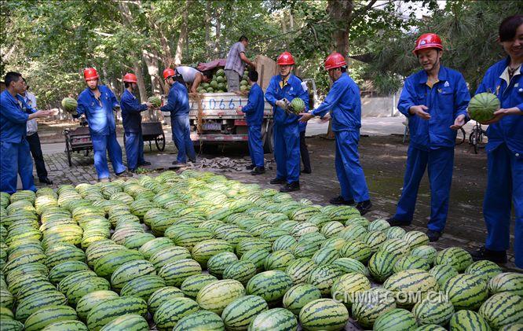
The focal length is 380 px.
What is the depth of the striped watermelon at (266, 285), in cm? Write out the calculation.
Edges: (245, 286), (292, 286)
True size ≈ 35.3 cm
Size in the image = 292 - 245 = 47 px
Distance from the camera = focal length · true size / size in the image = 380 · 35.3 / 47 = 285.4 cm
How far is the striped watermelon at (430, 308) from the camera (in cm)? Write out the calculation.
Edges: (411, 310), (454, 310)
True size ≈ 28.6 cm
Size in the image = 454 - 411 = 43 px
Distance from the camera = focal length · true size / size in the image = 380 · 28.6 / 43 = 252.7 cm
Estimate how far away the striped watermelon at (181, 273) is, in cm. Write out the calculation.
Edges: (163, 280), (196, 261)
True size ≈ 31.5 cm
Size in the image = √((196 - 163)² + (280 - 261)²) = 38 px
Distance from the camera = focal length · true size / size in the image = 380 · 31.5 / 38 = 315.0 cm
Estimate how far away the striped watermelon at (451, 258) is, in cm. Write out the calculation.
Edges: (438, 252), (471, 264)
True size ≈ 30.3 cm
Size in the image = √((471 - 438)² + (264 - 252)²) = 35 px
Distance from the camera = focal length · true size / size in the image = 380 · 30.3 / 35 = 329.0 cm
